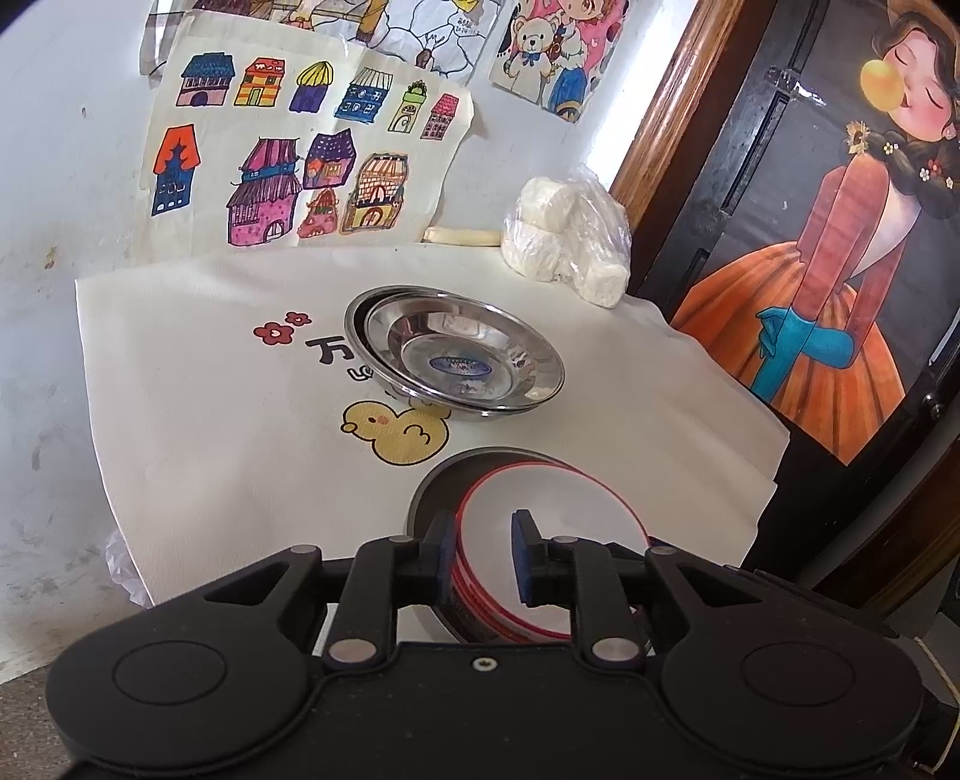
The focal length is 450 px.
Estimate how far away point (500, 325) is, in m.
0.394
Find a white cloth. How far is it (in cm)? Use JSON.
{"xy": [228, 461], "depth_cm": 21.4}
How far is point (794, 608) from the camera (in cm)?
6.1
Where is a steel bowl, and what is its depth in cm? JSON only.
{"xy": [441, 348], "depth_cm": 36.5}
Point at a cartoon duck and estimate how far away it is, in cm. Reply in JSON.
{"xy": [408, 437], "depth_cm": 28.5}
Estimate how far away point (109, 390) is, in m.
0.207
